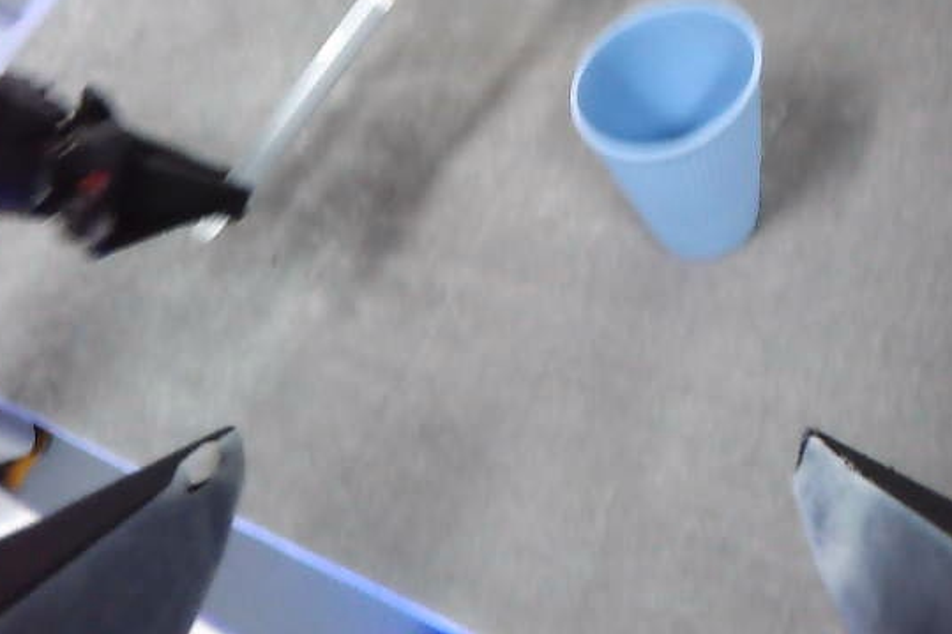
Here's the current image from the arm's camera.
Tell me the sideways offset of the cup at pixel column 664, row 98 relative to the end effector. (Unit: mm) right 71 millimetres
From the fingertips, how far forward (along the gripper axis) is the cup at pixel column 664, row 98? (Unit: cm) about 29.0 centimetres
